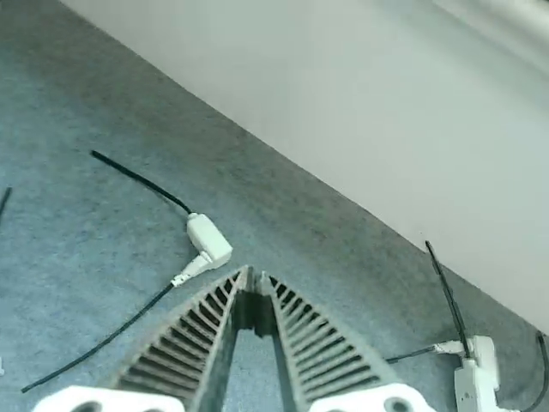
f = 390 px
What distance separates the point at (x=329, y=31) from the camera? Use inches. Around 13.1 in.
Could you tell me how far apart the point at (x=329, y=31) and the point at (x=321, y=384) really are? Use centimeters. Looks like 31.6 cm.
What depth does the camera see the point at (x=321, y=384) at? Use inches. It's roughly 3.2 in from the lens.
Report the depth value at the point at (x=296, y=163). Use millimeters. Its depth is about 472 mm.
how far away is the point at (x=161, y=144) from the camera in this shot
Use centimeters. Somewhere near 43.6 cm.
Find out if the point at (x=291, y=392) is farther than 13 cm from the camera Nope.
